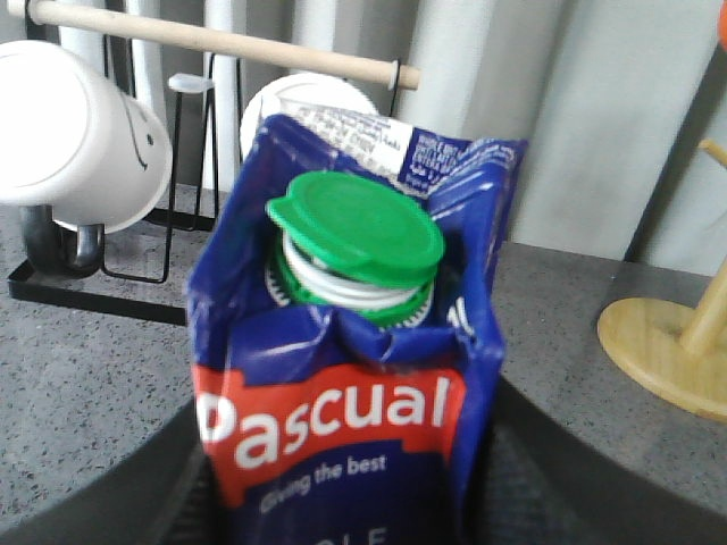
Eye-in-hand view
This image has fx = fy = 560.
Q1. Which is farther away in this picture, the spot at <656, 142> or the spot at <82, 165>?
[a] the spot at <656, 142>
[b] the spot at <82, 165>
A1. a

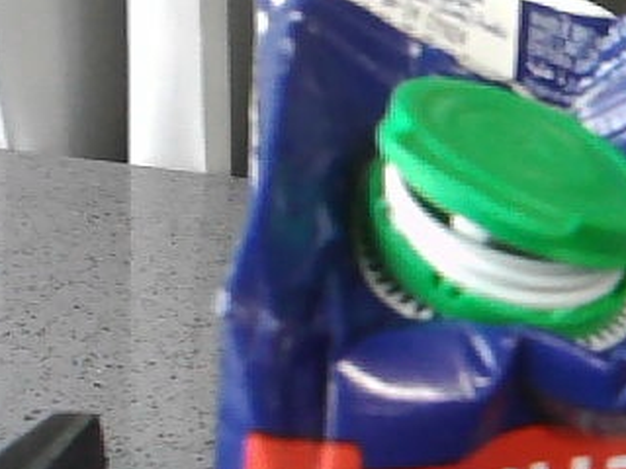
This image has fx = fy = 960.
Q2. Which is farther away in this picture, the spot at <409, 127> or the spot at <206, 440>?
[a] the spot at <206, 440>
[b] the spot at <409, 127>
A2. a

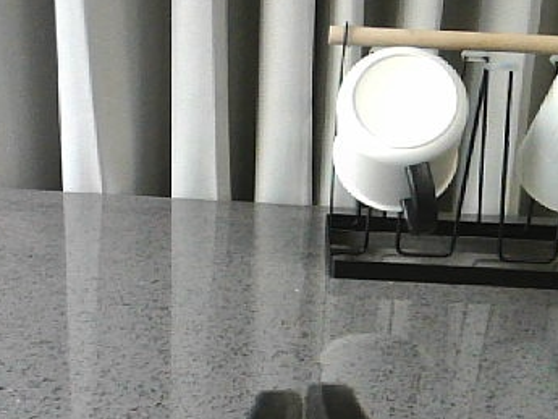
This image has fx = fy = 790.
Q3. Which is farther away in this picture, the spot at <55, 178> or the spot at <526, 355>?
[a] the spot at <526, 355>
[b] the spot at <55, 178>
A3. b

